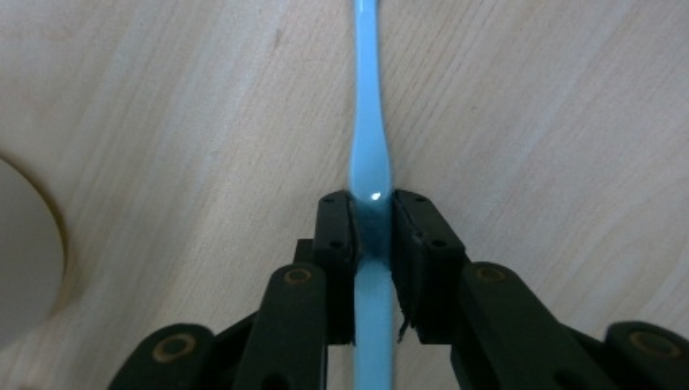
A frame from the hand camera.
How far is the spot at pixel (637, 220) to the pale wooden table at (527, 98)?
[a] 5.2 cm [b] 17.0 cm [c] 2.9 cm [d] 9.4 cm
[a]
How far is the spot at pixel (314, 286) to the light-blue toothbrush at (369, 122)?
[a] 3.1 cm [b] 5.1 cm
[b]
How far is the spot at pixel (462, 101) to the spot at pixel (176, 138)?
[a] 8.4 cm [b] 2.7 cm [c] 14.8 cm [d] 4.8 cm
[a]
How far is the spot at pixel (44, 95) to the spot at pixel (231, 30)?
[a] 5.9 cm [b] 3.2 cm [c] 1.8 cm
[a]
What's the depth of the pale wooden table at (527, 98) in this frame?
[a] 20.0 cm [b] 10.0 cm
[b]
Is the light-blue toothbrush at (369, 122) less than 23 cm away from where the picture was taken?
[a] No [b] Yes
[b]
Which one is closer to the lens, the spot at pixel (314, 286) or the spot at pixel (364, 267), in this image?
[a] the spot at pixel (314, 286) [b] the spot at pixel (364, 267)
[a]
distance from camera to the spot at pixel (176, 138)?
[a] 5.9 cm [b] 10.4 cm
[b]
